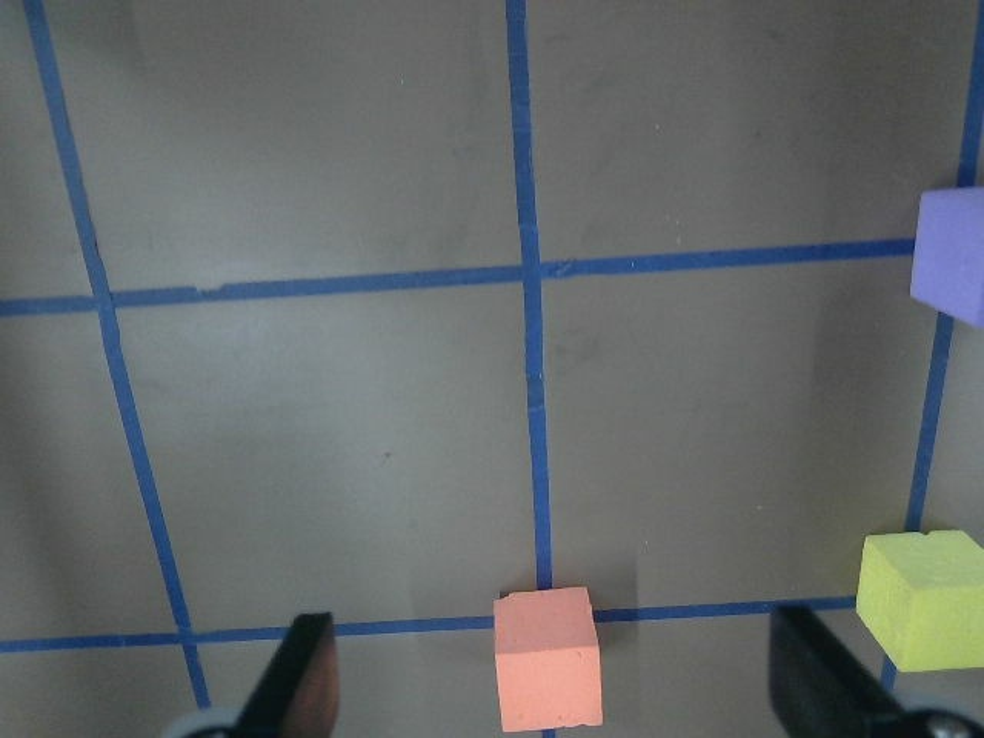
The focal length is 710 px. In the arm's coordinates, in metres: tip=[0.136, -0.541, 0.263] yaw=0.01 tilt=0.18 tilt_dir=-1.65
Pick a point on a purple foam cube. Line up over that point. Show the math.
Purple foam cube: at (947, 268)
Spot straight below the gripper: (523, 344)
Offset right in the image ≈ 0.219 m
Offset up in the image ≈ 0.047 m
Image right, in the arm's axes = (cos(yaw), sin(yaw)) = (cos(0.01), sin(0.01)) = (1.000, 0.010)
Image up, in the arm's axes = (-sin(yaw), cos(yaw)) = (-0.010, 1.000)
Move = offset right × image right + offset up × image up = 0.219 × (1.000, 0.010) + 0.047 × (-0.010, 1.000) = (0.219, 0.049) m
Goal = tip + move = (0.136, -0.541) + (0.219, 0.049) = (0.355, -0.492) m
Length of the move = √(0.219² + 0.049²) = 0.224 m
Lined up to begin with (within 0.02 m)? 0.224 ≥ 0.02, so no
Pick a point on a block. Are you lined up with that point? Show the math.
Block: at (548, 660)
Spot straight below the gripper: (523, 344)
Offset right in the image ≈ 0.012 m
Offset up in the image ≈ -0.179 m
Image right, in the arm's axes = (cos(yaw), sin(yaw)) = (cos(0.01), sin(0.01)) = (1.000, 0.010)
Image up, in the arm's axes = (-sin(yaw), cos(yaw)) = (-0.010, 1.000)
Move = offset right × image right + offset up × image up = 0.012 × (1.000, 0.010) + (-0.179) × (-0.010, 1.000) = (0.014, -0.179) m
Goal = tip + move = (0.136, -0.541) + (0.014, -0.179) = (0.150, -0.720) m
Length of the move = √(0.014² + (-0.179)²) = 0.180 m
Lined up (within 0.02 m)? 0.180 ≥ 0.02, so no
